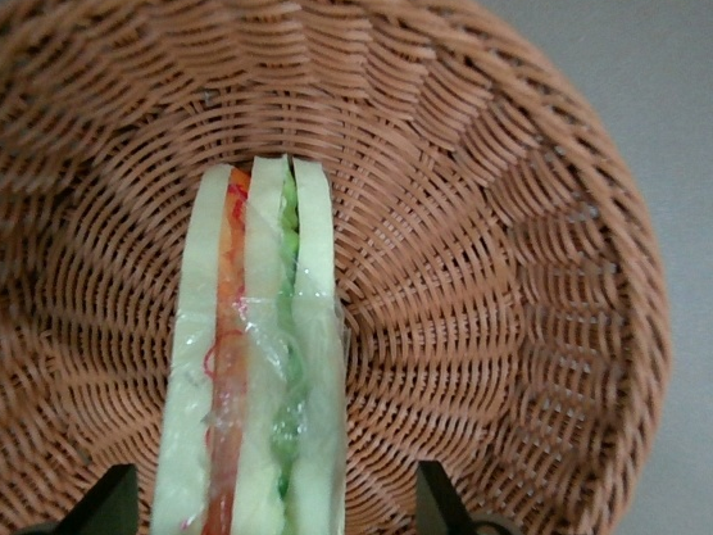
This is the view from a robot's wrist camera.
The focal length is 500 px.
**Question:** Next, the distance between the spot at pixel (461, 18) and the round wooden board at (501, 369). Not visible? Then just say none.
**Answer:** none

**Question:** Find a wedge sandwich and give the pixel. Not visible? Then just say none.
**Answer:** (255, 385)

